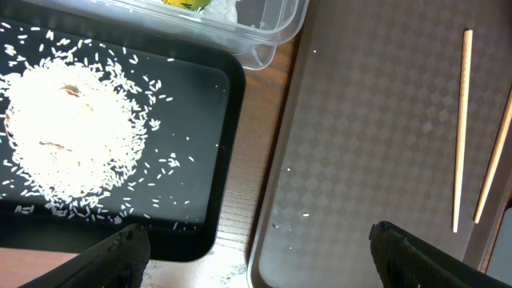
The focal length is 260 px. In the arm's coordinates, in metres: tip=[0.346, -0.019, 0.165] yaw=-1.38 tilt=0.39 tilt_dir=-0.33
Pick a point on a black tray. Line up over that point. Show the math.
Black tray: pixel (203, 78)
Going straight down, the gripper lands at: (223, 158)
Offset right in the picture ~ -0.018 m
Offset up in the picture ~ 0.077 m
Picture right, in the arm's axes = (cos(yaw), sin(yaw)) = (cos(-1.38), sin(-1.38)) = (0.190, -0.982)
Picture up, in the arm's axes = (-sin(yaw), cos(yaw)) = (0.982, 0.190)
Move = offset right * picture right + offset up * picture up = -0.018 * (0.190, -0.982) + 0.077 * (0.982, 0.190) = (0.072, 0.032) m
New position = tip + move = (0.346, -0.019) + (0.072, 0.032) = (0.418, 0.013) m
Length of the move = sqrt(0.072**2 + 0.032**2) = 0.079 m
Lined up already (within 0.02 m)? 0.079 >= 0.02, so no
